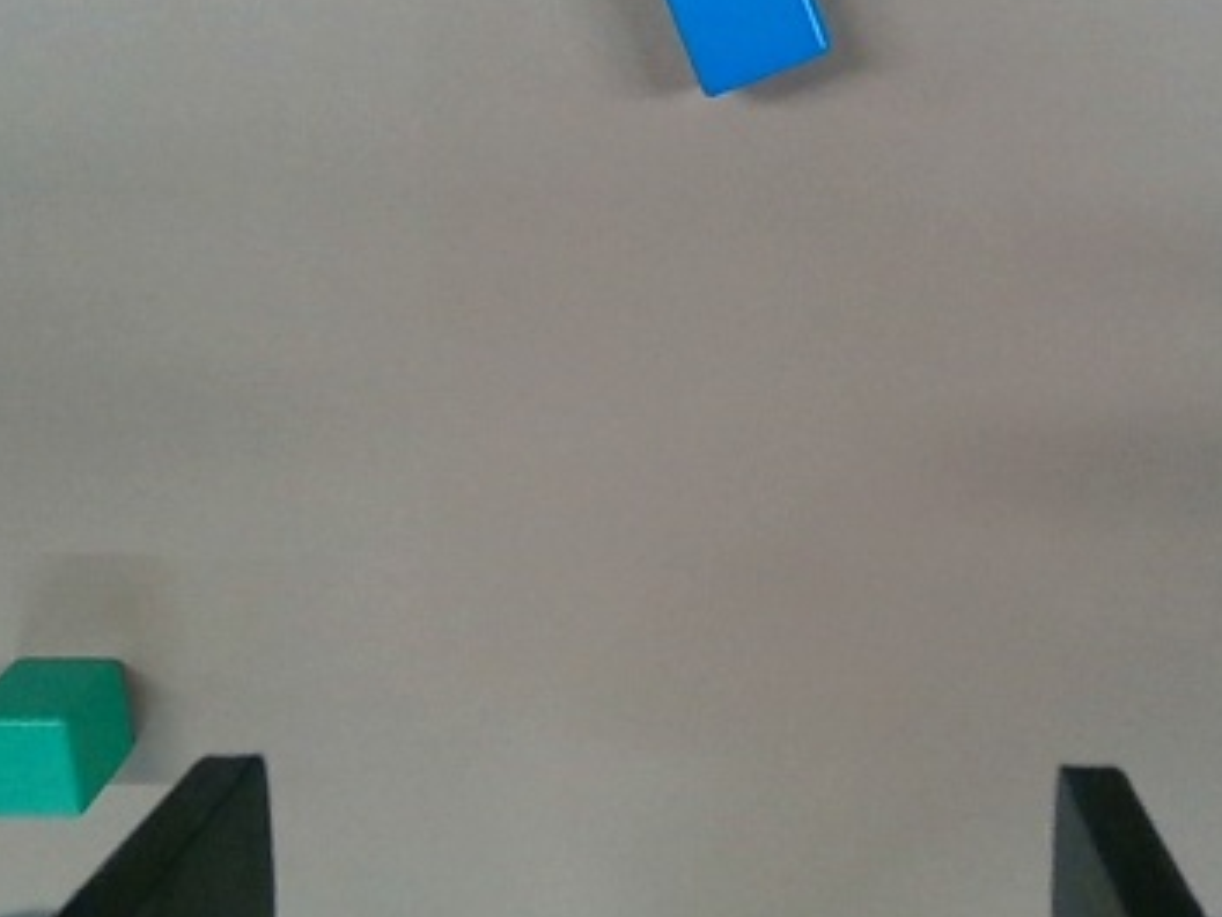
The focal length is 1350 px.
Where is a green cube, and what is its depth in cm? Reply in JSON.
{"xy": [43, 738], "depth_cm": 56.7}
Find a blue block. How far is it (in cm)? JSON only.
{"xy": [744, 8], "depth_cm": 48.0}
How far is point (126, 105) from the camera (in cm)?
53.9
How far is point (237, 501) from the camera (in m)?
0.59
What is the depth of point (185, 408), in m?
0.57
